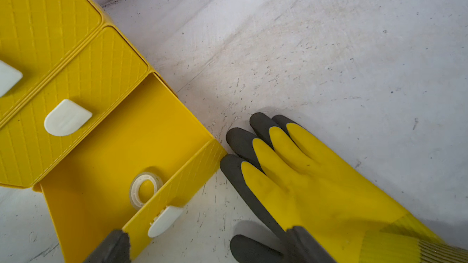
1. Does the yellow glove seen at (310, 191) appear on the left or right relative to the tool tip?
Pretty sure it's right.
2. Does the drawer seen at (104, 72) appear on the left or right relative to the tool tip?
Pretty sure it's left.
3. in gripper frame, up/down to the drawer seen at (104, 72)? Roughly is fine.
Offset is 9 millimetres up.
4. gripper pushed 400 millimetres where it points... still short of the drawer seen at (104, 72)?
no
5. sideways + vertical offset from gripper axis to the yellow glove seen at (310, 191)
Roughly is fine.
Go 94 millimetres right and 72 millimetres down.
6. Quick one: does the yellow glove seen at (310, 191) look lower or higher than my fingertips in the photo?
The yellow glove seen at (310, 191) is higher in the photo.
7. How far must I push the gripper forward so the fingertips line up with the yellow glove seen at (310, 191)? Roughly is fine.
I'd say 96 millimetres.
